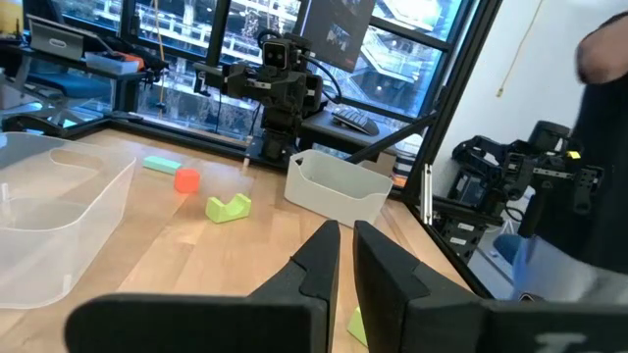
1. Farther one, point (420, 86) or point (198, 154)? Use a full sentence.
Between point (420, 86) and point (198, 154), the one lying at greater depth is point (420, 86).
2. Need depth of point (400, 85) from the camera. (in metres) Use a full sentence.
Judging by eye, point (400, 85) is 3.61 metres from the camera.
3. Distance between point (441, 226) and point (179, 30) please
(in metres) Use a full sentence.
The distance separating point (441, 226) and point (179, 30) is roughly 3.26 metres.
